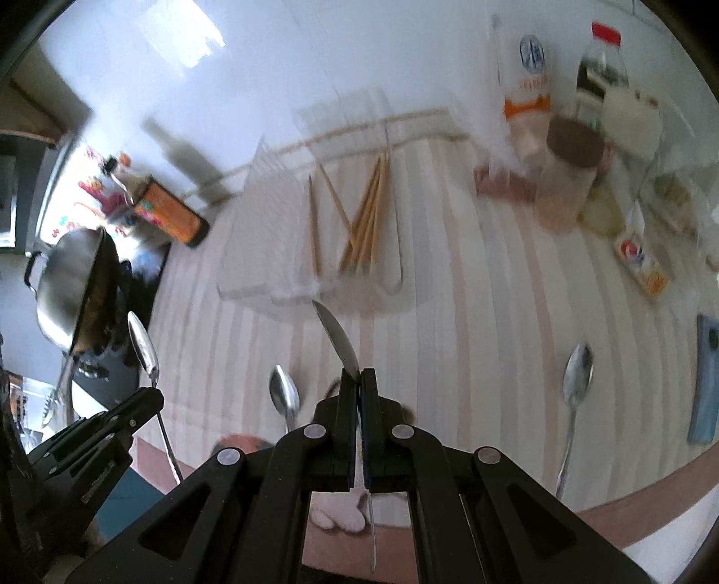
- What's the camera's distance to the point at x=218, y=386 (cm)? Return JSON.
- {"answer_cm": 31.1}
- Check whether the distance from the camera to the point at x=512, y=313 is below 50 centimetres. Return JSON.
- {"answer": true}
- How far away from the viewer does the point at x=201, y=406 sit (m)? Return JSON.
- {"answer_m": 0.310}
